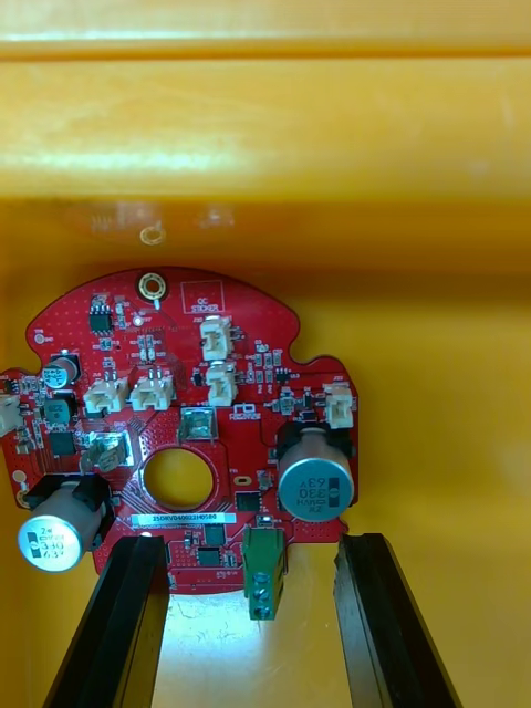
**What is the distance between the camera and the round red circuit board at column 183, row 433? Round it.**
around 11 cm

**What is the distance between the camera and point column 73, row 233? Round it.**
around 7 cm

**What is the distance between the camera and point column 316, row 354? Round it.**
around 11 cm

